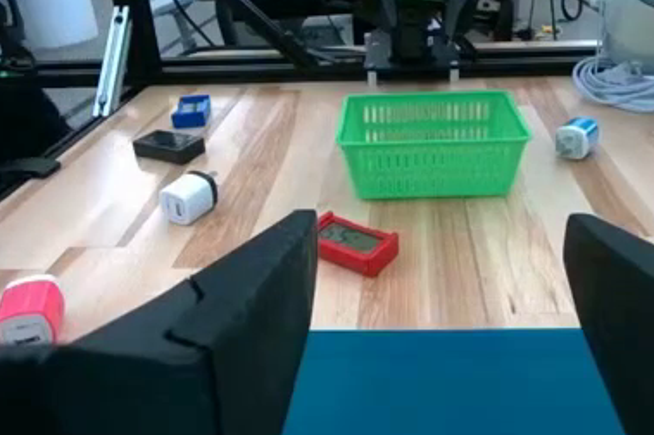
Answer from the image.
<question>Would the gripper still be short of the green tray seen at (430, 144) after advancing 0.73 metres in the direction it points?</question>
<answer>no</answer>
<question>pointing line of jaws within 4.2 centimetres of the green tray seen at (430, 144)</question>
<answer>no</answer>
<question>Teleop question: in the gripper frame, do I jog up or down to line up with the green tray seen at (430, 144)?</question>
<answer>down</answer>
